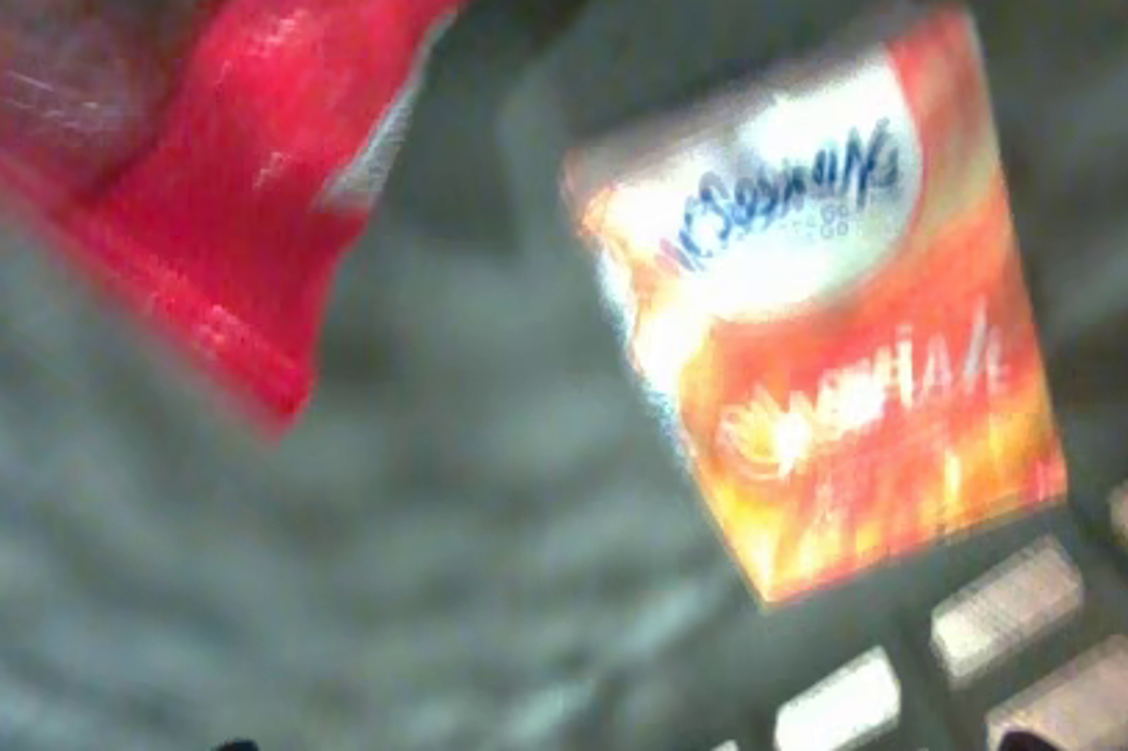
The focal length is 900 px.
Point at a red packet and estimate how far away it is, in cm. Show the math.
Location: (791, 214)
Opposite edges: (644, 380), (1016, 242)
Size in pixels = √((1016 - 644)² + (380 - 242)²) = 397 px
Actual size ≈ 5.1 cm
Distance = focal length × actual size / size in pixels = 900 × 5.1 / 397 = 11.6 cm
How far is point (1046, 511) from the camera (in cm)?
15.4
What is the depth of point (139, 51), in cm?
8.4
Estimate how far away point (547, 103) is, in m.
0.12
